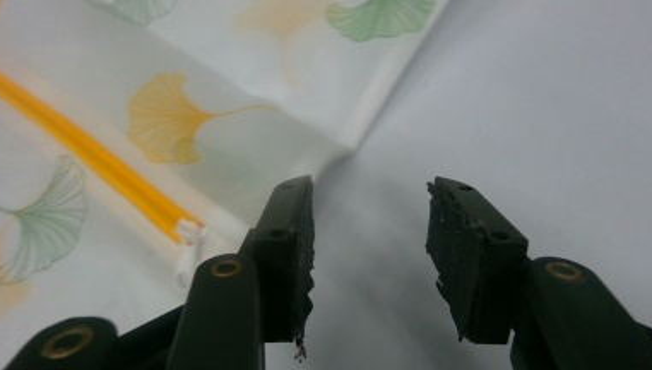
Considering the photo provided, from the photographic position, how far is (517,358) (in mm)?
71

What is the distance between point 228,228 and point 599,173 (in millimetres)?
159

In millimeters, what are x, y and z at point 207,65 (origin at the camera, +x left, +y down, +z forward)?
(62, -62, 198)

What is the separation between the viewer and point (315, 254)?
0.148 metres

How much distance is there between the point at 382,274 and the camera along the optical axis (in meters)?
0.146

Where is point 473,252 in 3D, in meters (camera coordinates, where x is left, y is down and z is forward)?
(-0.031, 0.014, 0.078)

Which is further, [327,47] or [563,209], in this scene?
[327,47]

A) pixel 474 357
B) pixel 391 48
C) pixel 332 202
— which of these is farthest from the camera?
pixel 391 48

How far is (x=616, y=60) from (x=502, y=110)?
0.068 metres

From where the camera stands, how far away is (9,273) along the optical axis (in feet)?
0.516

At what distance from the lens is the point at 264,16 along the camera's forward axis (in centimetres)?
20.0

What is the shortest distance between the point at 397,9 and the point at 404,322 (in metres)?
0.155

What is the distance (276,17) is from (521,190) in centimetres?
14.9

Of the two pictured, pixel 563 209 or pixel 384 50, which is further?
pixel 384 50

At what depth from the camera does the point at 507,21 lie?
198mm

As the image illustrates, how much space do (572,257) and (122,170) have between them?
197 mm

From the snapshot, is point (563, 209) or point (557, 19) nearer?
point (563, 209)

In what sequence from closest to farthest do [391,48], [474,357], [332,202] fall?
[474,357] < [332,202] < [391,48]

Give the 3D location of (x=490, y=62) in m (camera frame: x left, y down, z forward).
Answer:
(-0.083, -0.062, 0.186)

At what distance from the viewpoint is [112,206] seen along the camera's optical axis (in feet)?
0.547

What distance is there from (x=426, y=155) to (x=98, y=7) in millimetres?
202

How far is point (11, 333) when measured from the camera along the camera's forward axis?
14.7 centimetres

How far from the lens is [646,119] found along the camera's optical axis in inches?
6.59
